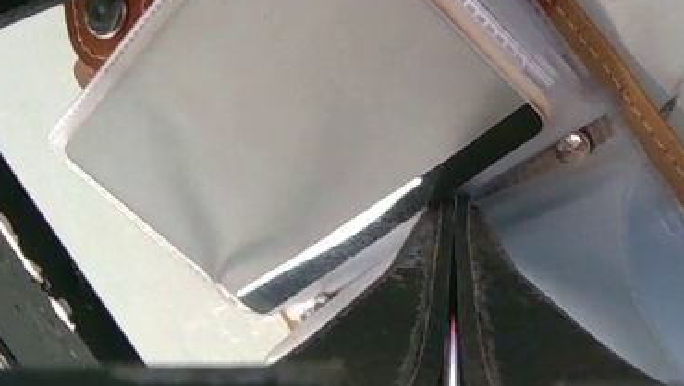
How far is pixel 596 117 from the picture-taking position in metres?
0.125

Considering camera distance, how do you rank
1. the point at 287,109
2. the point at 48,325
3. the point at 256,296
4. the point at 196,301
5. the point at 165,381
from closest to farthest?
the point at 165,381 → the point at 287,109 → the point at 256,296 → the point at 196,301 → the point at 48,325

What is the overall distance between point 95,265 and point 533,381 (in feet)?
0.585

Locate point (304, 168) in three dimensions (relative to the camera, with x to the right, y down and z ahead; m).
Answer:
(-0.006, -0.005, 0.147)

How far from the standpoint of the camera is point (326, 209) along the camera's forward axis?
15.1cm

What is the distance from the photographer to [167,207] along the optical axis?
166mm

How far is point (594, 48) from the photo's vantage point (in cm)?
12.4

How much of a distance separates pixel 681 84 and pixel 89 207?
0.509 feet

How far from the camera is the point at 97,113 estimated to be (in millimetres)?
157

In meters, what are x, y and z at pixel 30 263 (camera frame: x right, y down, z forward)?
(-0.087, 0.019, 0.243)

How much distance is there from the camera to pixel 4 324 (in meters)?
0.265

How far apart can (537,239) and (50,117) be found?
0.133m

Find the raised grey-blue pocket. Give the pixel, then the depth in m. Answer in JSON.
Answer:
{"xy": [298, 63], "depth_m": 0.134}

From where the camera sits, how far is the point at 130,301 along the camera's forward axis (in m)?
0.228

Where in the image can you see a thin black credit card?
(409, 213)

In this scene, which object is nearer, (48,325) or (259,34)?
(259,34)

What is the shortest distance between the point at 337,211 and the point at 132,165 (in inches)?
1.66

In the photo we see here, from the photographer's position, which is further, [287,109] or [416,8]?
[287,109]

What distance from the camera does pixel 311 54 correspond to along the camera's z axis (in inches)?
5.18
